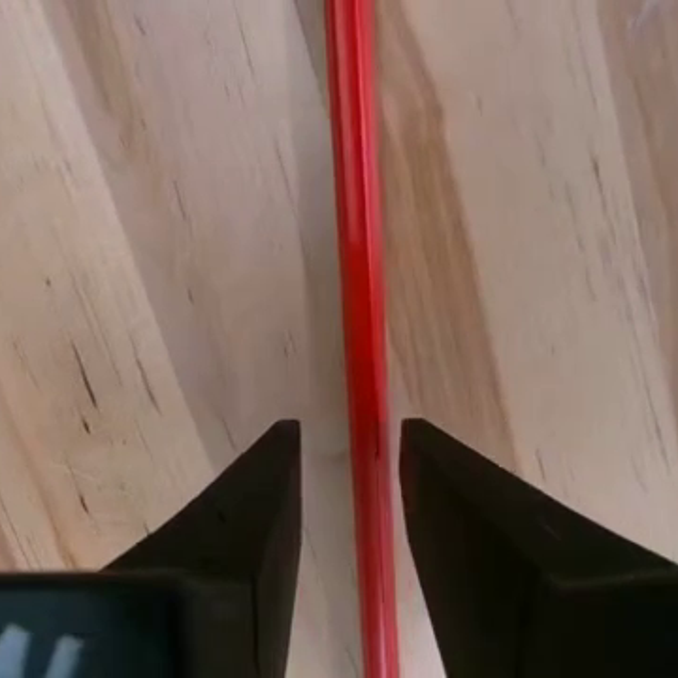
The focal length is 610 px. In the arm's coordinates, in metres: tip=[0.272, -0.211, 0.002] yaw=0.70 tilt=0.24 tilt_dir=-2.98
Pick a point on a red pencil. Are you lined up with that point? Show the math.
Red pencil: pixel (360, 166)
Going straight down, the gripper lands at: (361, 429)
Gap right in the image ≈ -0.001 m
Gap up in the image ≈ 0.048 m
Image right, in the arm's axes = (cos(yaw), sin(yaw)) = (cos(0.70), sin(0.70)) = (0.765, 0.644)
Image up, in the arm's axes = (-sin(yaw), cos(yaw)) = (-0.644, 0.765)
Move = gap right × image right + gap up × image up = -0.001 × (0.765, 0.644) + 0.048 × (-0.644, 0.765) = (-0.032, 0.036) m
Target = tip + move = (0.272, -0.211) + (-0.032, 0.036) = (0.240, -0.175) m
Length of the move = √((-0.032)² + 0.036²) = 0.048 m
Lined up (within 0.02 m)? 0.048 ≥ 0.02, so no
